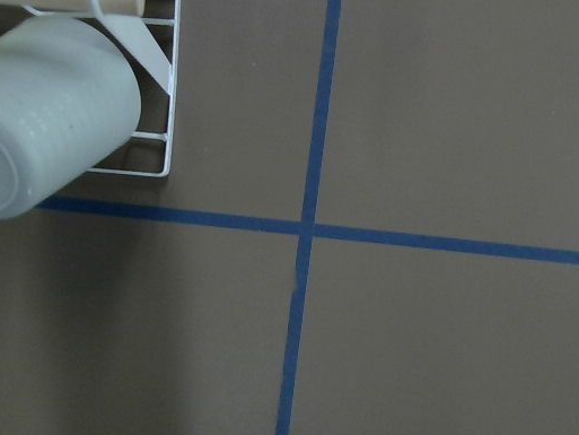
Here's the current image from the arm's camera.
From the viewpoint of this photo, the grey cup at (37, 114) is 21 cm away.
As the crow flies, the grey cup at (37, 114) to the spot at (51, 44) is 4 cm.
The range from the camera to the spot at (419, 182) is 38 cm.
